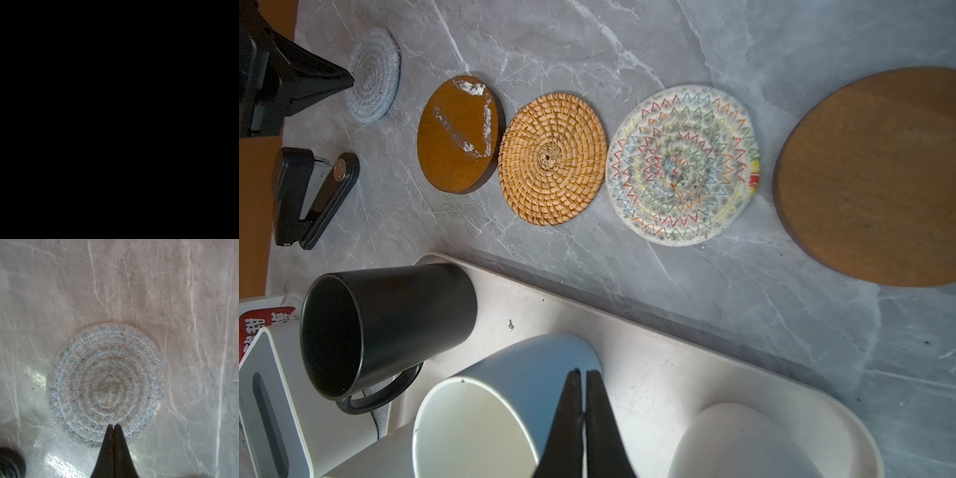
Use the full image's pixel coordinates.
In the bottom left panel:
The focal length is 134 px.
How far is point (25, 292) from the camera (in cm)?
10.8
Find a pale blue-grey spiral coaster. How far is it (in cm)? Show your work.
Position in the image: (105, 381)
Opposite edges: (68, 435), (145, 334)
Span in pixels = sqrt((145 - 68)**2 + (435 - 334)**2) = 127 px
Actual span ~ 10.6 cm
Distance from the camera = focal length * actual span / span in pixels = 134 * 10.6 / 127 = 11.2 cm
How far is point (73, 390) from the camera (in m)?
0.114
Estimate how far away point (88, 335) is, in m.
0.117
